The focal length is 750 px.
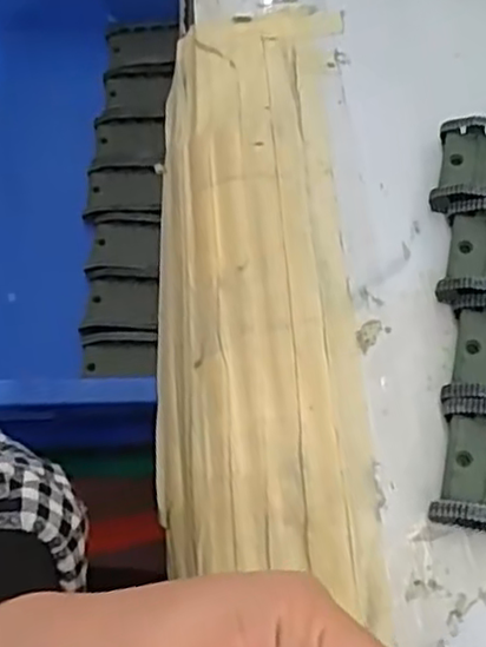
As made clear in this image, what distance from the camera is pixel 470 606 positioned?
0.24 metres

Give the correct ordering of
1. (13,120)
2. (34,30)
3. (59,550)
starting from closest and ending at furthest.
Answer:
(59,550) → (34,30) → (13,120)

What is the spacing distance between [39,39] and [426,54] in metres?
0.35

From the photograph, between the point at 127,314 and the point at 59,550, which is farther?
the point at 127,314

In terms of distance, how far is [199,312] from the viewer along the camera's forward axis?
29.8cm

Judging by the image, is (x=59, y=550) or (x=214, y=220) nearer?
(x=59, y=550)

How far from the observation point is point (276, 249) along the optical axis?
30.7 cm

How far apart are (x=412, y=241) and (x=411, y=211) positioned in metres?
0.01

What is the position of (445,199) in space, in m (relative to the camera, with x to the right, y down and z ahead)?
(0.085, -0.052, 0.307)

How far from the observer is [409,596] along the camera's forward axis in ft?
0.81

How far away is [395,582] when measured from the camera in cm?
25.0

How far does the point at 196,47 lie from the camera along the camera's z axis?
0.37 metres

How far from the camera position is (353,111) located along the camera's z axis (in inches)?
13.69

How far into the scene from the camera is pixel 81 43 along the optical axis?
0.60 m

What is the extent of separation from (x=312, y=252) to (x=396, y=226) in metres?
0.04

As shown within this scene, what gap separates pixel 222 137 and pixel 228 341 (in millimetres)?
101

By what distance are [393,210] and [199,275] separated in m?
0.09

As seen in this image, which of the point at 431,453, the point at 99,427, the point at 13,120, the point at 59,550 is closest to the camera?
the point at 59,550

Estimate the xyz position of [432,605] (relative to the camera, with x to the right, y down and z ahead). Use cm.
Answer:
(6.3, 9.3, 24.6)

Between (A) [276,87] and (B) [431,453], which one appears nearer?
(B) [431,453]

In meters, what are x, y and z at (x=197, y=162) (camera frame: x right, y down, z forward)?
(-0.020, -0.072, 0.333)

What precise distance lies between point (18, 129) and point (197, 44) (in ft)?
1.12

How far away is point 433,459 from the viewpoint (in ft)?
0.89
